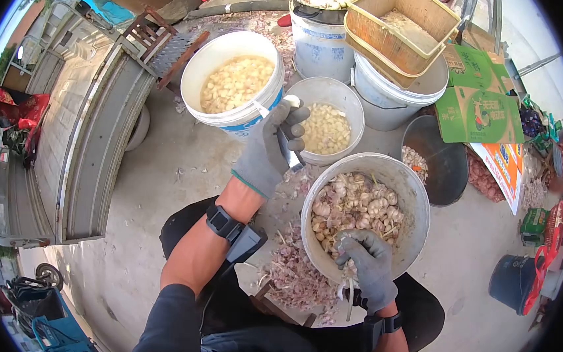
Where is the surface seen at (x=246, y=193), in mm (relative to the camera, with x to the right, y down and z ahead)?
(-51, 26, 291)

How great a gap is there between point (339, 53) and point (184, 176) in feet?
2.743

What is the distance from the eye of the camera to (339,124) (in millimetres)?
717

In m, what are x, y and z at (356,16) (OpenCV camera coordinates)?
(0.175, -0.359, 0.329)

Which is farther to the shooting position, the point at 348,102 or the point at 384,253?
the point at 348,102

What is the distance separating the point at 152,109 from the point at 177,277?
1.084 metres

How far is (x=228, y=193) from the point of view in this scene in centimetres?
29.2

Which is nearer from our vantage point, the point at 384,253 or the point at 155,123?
the point at 384,253

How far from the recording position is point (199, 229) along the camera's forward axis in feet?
0.932

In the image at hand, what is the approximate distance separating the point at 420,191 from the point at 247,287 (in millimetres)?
753

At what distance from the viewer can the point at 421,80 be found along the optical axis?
1.859 feet

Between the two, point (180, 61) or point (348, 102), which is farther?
point (180, 61)

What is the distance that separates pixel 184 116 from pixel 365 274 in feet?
3.331

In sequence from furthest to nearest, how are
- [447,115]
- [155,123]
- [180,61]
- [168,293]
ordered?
[155,123]
[180,61]
[447,115]
[168,293]

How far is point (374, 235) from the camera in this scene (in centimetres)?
30.3

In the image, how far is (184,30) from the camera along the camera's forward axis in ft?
3.391

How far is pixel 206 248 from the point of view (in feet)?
0.904

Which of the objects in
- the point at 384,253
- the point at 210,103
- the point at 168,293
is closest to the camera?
the point at 168,293

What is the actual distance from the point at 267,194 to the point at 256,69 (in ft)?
1.667

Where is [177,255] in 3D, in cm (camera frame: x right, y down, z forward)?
(-16.1, 12.6, 27.0)

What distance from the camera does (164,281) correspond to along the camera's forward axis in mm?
257

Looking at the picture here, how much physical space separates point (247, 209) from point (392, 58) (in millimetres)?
452

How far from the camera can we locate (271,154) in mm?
292
